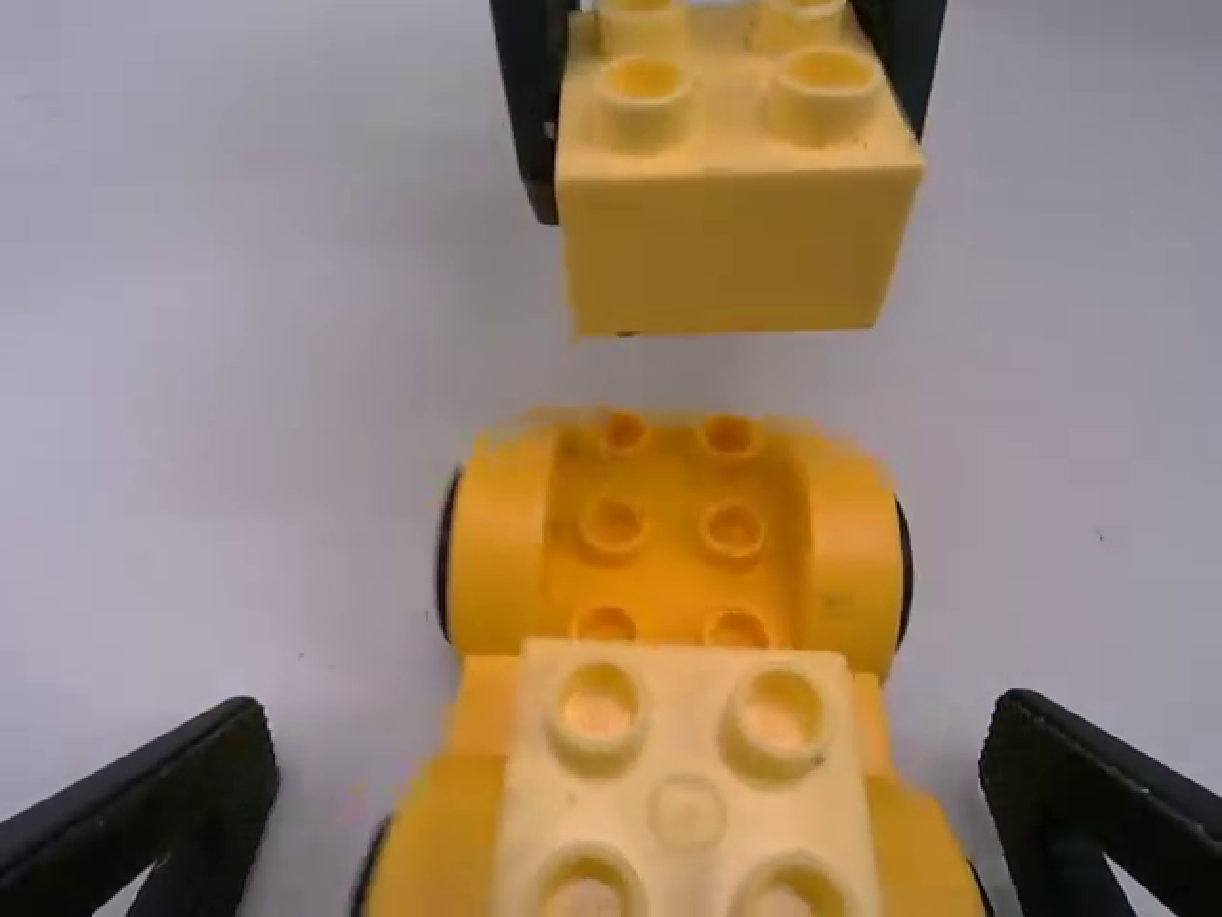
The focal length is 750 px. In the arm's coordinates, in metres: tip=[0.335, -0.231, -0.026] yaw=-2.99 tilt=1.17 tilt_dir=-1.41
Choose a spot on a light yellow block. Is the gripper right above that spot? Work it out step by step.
Light yellow block: pixel (695, 772)
Going straight down, the gripper lands at: (631, 736)
Error right in the picture ≈ 0.007 m
Error up in the picture ≈ -0.014 m
Picture right, in the arm's axes = (cos(yaw), sin(yaw)) = (cos(-2.99), sin(-2.99)) = (-0.989, -0.151)
Picture up, in the arm's axes = (-sin(yaw), cos(yaw)) = (0.151, -0.989)
Move = error right × picture right + error up × picture up = 0.007 × (-0.989, -0.151) + (-0.014) × (0.151, -0.989) = (-0.009, 0.013) m
Target = tip + move = (0.335, -0.231) + (-0.009, 0.013) = (0.326, -0.218) m
Length of the move = √((-0.009)² + 0.013²) = 0.016 m
Lined up (within 0.02 m)? 0.016 < 0.02, so yes
